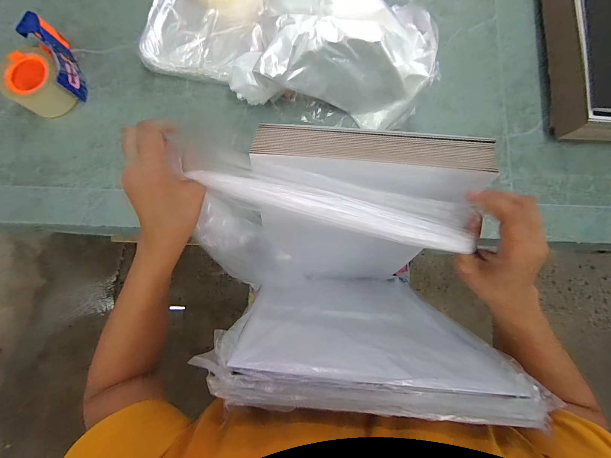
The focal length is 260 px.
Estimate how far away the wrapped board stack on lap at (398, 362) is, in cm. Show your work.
Edge pixels: (190, 364), (547, 390)
Real span ≈ 51.0 cm
Span in pixels = √((547 - 190)² + (390 - 364)²) = 358 px
Depth = focal length × real span / span in pixels = 260 × 51.0 / 358 = 37.0 cm
